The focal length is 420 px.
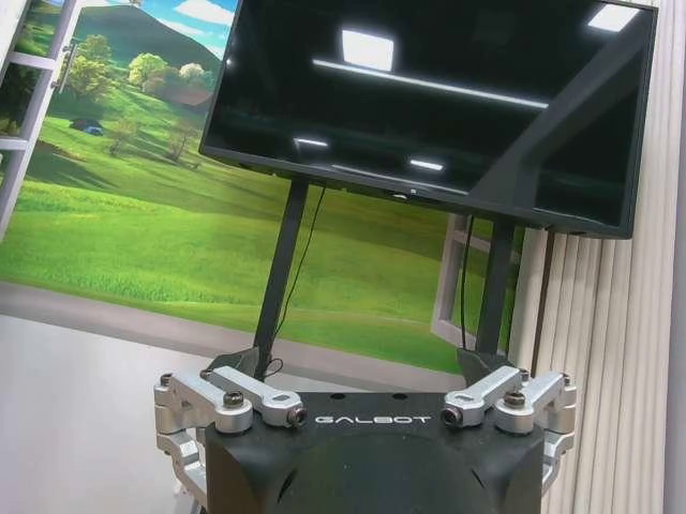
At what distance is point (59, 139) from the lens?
1.16 metres

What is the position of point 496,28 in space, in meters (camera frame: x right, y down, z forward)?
(0.371, -0.545, 0.967)

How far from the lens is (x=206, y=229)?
1136mm

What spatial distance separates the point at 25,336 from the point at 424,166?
1.09 meters

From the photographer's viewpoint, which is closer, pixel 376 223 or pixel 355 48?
pixel 355 48

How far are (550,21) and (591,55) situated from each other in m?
0.12

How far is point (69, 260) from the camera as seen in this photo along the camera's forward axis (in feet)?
3.64

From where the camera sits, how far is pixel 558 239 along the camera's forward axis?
1030 millimetres

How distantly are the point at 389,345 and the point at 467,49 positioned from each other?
74.4 cm

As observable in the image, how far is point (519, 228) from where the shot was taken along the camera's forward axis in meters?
1.14

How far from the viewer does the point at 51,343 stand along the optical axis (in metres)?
1.08

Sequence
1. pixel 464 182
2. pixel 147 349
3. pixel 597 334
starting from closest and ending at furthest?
pixel 464 182 → pixel 597 334 → pixel 147 349

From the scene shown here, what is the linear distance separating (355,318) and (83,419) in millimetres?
738

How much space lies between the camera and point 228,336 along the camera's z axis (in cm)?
109.7

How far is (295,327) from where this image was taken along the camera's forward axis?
1106 millimetres

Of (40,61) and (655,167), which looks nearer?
(655,167)

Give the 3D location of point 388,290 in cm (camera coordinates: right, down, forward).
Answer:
(13.6, 7.8, 112.8)

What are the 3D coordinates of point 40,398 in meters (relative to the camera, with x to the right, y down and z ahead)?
(-0.757, 0.349, 1.059)

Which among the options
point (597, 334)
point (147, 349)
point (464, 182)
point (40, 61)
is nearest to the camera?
point (464, 182)

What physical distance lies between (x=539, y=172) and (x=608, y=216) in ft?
0.57

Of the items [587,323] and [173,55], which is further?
[173,55]

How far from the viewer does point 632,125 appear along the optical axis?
93.8cm

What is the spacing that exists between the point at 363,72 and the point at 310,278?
20.72 inches
